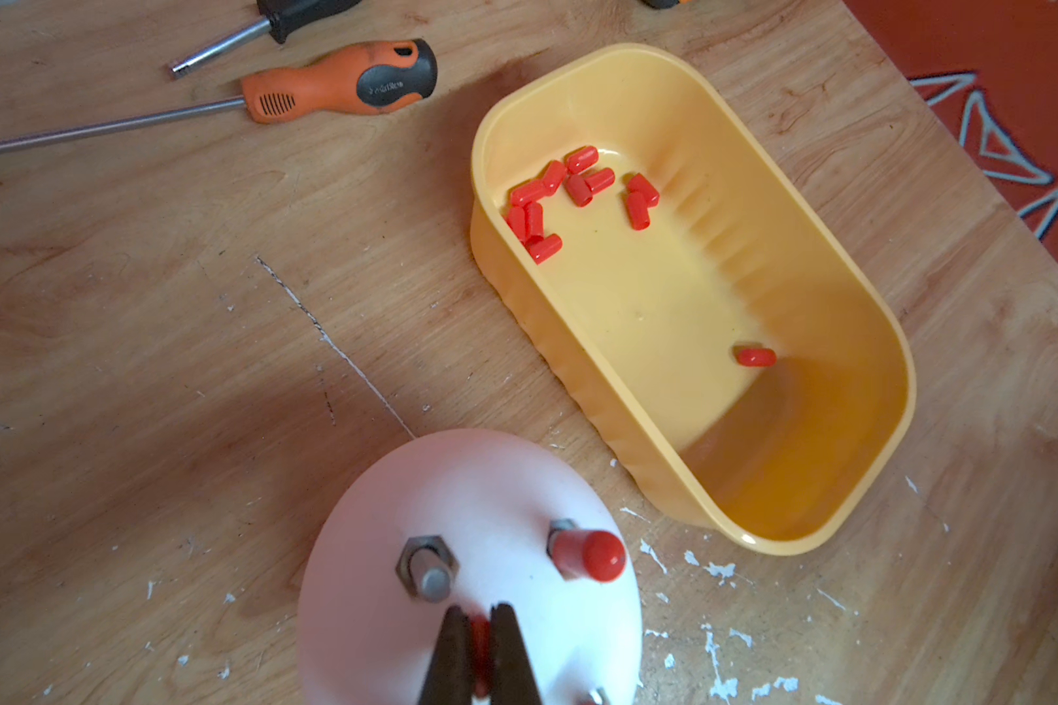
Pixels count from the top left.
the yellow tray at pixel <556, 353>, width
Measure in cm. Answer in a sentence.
The span of the yellow tray at pixel <556, 353> from edge to edge is 17.0 centimetres.
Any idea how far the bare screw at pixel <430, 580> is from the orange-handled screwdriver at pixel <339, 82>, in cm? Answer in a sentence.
A string stretched from the bare screw at pixel <430, 580> to the orange-handled screwdriver at pixel <339, 82> would measure 25.5 centimetres.
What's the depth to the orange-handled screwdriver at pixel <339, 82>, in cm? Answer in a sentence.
In this image, the depth of the orange-handled screwdriver at pixel <339, 82> is roughly 24.7 centimetres.
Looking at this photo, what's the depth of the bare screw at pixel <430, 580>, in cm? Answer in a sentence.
The camera sees the bare screw at pixel <430, 580> at a depth of 10.3 centimetres.
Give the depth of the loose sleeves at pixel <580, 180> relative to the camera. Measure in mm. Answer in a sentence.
From the lens, the loose sleeves at pixel <580, 180> is about 282 millimetres away.
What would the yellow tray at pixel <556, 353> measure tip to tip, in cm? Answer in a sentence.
Lengthwise, the yellow tray at pixel <556, 353> comes in at around 24.7 centimetres.
